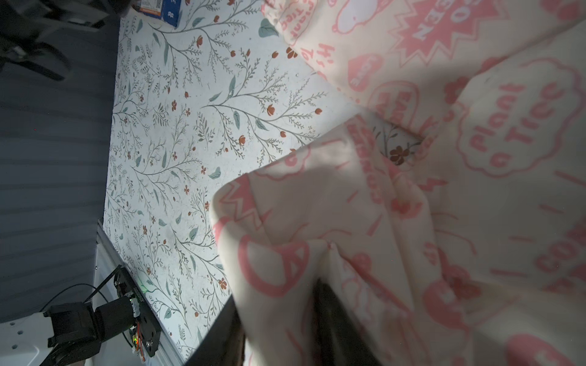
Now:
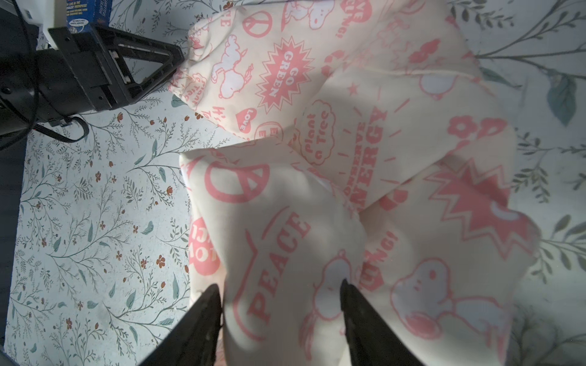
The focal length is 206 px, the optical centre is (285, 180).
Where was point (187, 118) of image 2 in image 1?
[275, 55]
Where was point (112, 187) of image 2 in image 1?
[185, 120]
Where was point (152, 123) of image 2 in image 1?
[233, 54]
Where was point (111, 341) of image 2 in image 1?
[175, 259]
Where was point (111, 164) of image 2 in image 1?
[186, 95]
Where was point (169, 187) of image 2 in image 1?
[242, 136]
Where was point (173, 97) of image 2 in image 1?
[263, 23]
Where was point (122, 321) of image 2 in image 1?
[184, 248]
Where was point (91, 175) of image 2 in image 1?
[168, 103]
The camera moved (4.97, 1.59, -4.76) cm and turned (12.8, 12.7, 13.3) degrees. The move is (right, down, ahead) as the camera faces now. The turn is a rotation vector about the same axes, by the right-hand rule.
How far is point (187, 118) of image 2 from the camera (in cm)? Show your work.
Same point in image 1: (275, 55)
Lens distortion: small, but non-square pixels can throw off triangulation
Depth by eye ≈ 28.8 cm
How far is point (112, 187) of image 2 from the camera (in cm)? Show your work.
Same point in image 1: (185, 120)
Lens distortion: small
Corrected for the turn = (185, 120) rotated by (-12.8, -12.7, -13.3) degrees = (117, 195)
Parallax in y = 195 − 187 = 8 px, too small to triangulate
Depth by eye ≈ 34.1 cm
